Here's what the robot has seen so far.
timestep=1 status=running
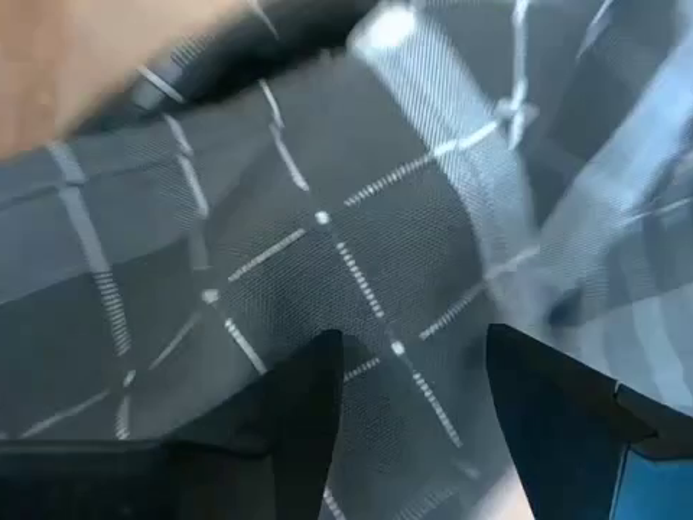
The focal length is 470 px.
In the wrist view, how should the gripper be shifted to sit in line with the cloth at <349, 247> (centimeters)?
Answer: 1.8 centimetres left and 2.1 centimetres up should do it.
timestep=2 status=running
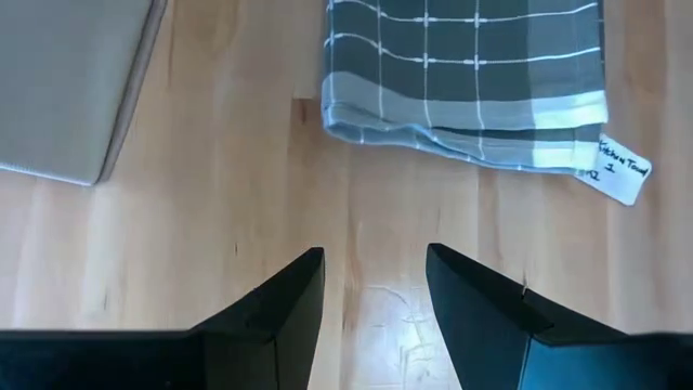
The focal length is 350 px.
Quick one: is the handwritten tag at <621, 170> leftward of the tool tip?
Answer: no
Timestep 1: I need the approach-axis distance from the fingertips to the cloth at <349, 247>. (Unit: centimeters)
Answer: 1.2 centimetres ahead.
